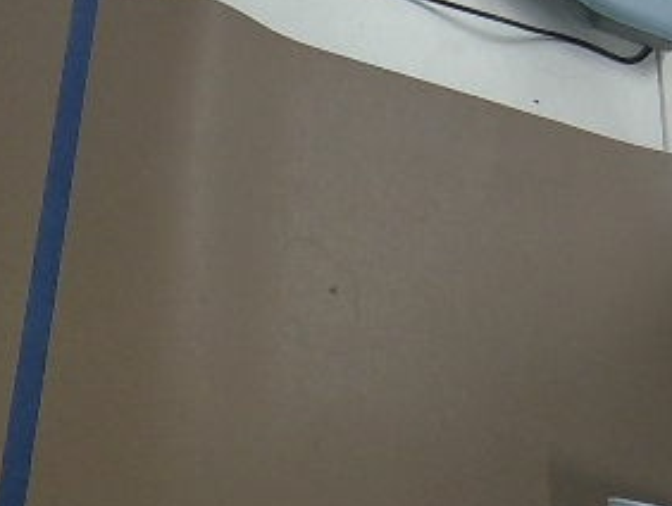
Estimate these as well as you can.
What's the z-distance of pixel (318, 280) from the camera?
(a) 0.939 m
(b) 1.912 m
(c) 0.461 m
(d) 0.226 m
c
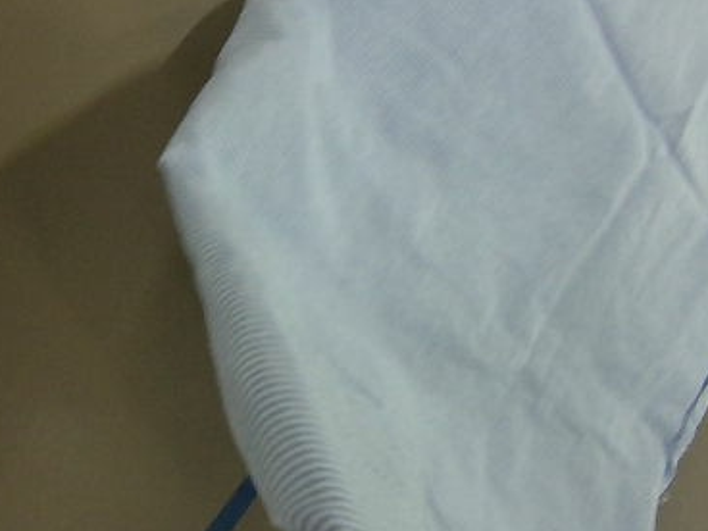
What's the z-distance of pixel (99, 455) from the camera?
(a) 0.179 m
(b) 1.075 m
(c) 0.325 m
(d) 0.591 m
c
